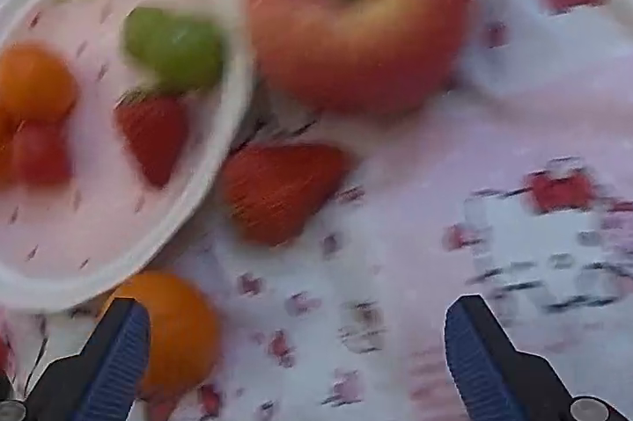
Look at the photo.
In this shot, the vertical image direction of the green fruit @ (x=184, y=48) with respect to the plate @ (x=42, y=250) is up.
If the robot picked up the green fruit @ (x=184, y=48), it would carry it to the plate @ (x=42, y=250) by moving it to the left in the frame.
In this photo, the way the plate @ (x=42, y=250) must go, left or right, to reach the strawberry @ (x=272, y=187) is right.
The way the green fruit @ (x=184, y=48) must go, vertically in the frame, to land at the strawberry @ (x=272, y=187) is down.
